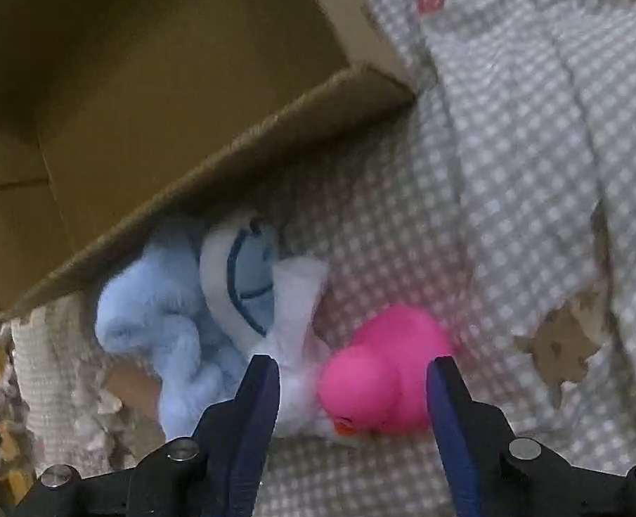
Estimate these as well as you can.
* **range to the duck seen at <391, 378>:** 5 in
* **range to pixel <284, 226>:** 8 in
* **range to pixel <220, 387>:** 6 in
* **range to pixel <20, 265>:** 10 in
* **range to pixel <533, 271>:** 5 in
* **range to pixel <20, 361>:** 14 in
